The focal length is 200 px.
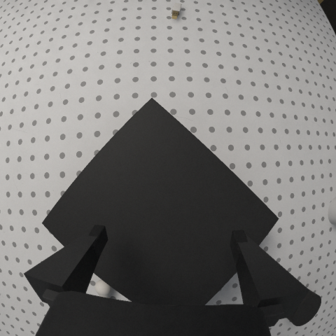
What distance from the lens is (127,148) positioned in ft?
0.543

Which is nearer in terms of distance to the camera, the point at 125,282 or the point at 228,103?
the point at 125,282

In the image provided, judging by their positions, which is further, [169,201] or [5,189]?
[5,189]

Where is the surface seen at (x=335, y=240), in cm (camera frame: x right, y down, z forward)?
(28.1, 12.5, 23.8)

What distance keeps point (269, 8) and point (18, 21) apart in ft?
1.539

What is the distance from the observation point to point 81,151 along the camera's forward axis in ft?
0.717

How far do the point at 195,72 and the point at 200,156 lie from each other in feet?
0.433

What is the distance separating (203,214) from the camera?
0.547 feet

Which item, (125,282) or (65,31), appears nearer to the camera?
(125,282)

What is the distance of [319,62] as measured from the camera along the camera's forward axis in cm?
26.0

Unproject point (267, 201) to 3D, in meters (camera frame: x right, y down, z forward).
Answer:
(0.128, 0.044, 0.232)

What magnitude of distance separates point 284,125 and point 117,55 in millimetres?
248

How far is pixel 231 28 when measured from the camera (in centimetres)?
24.7

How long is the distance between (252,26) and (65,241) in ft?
1.279

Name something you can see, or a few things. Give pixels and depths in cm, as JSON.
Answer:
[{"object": "plug", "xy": [176, 10], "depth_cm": 23.2}, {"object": "box", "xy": [161, 212], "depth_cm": 16.4}, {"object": "cylinder", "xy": [306, 309], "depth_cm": 19.5}, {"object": "bulb", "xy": [103, 289], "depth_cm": 19.0}]

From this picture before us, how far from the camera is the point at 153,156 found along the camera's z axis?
167 mm

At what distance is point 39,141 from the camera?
0.705ft

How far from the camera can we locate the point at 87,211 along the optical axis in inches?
6.27
